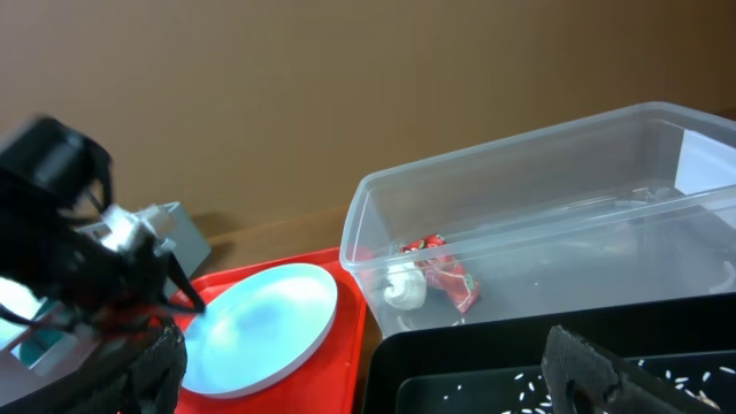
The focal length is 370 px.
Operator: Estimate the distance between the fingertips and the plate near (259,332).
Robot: 34.9 cm.
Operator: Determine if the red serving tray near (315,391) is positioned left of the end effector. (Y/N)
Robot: Y.
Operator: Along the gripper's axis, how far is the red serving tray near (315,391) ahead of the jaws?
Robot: 15.0 cm.
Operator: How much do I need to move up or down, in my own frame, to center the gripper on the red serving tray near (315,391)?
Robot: Down by 20.4 cm.
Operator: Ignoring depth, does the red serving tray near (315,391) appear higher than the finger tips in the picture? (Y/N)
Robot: N.
